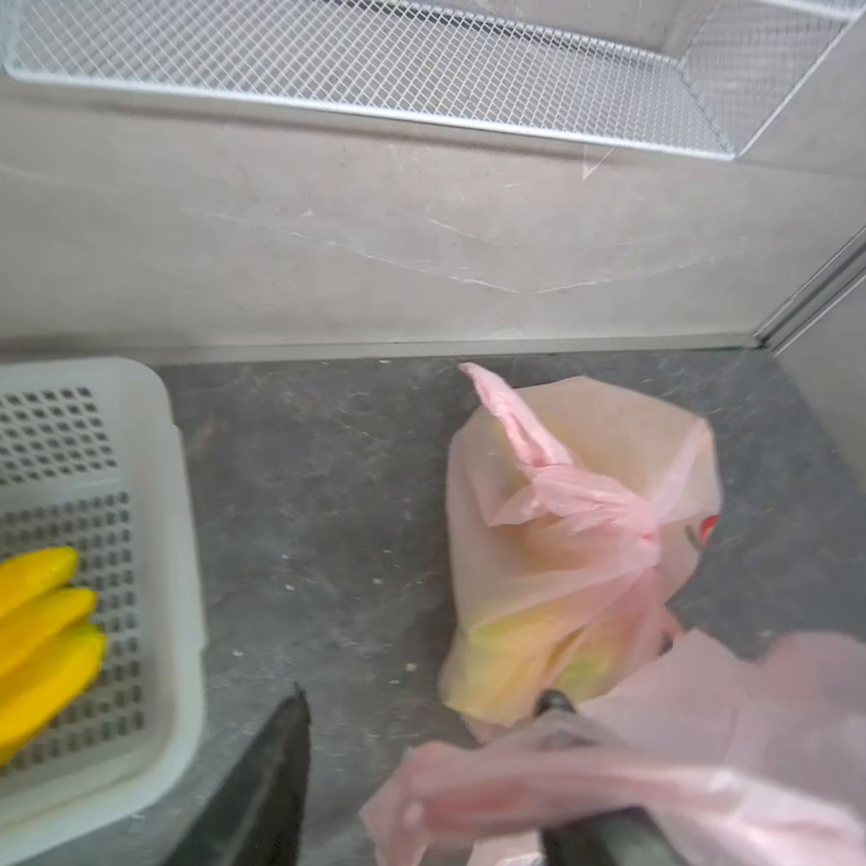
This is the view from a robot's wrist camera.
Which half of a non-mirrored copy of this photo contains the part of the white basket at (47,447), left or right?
left

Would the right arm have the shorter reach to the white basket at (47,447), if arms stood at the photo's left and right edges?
no

